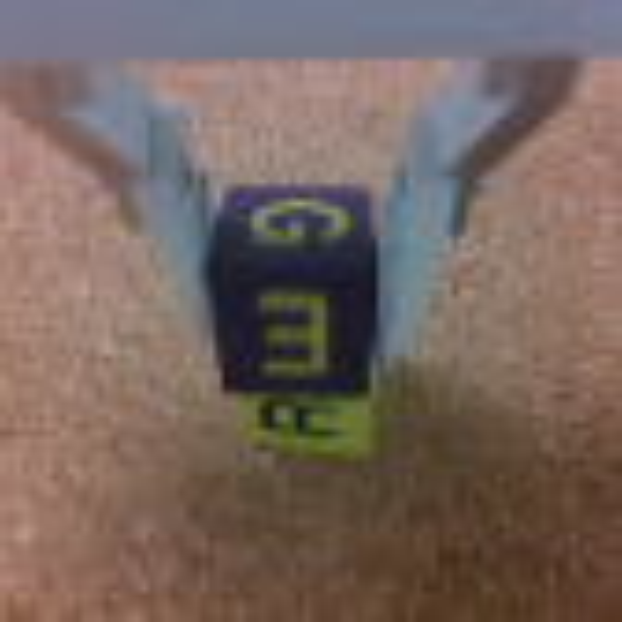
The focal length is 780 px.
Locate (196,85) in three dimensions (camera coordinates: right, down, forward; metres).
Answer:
(-0.052, -0.097, 0.333)

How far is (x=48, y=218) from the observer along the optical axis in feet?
0.91

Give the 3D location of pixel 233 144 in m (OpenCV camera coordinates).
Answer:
(-0.033, -0.066, 0.305)

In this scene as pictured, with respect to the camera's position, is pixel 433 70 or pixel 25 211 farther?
pixel 433 70

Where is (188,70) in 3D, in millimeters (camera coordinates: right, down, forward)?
(-56, -106, 341)

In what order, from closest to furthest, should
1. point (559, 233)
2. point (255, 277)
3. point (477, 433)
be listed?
1. point (255, 277)
2. point (477, 433)
3. point (559, 233)

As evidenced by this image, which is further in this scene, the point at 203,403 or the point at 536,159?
the point at 536,159

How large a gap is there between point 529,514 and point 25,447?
0.440 ft

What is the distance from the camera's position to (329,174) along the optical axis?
0.29 meters

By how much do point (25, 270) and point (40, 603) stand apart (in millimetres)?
116

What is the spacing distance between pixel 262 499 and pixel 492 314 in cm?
9.4

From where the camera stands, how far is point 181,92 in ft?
1.08

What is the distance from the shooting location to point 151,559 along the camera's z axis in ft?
0.63

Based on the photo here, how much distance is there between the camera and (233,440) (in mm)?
213

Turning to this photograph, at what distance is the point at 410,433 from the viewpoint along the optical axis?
0.703 ft

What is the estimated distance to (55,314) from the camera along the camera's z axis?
0.807ft

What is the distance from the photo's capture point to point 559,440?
212 mm

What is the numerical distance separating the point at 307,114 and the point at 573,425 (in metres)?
0.17

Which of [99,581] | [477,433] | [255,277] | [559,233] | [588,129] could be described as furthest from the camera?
[588,129]

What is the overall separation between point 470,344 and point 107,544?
0.12 metres

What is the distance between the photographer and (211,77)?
1.104ft

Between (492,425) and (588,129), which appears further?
(588,129)

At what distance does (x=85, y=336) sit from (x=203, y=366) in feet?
0.13
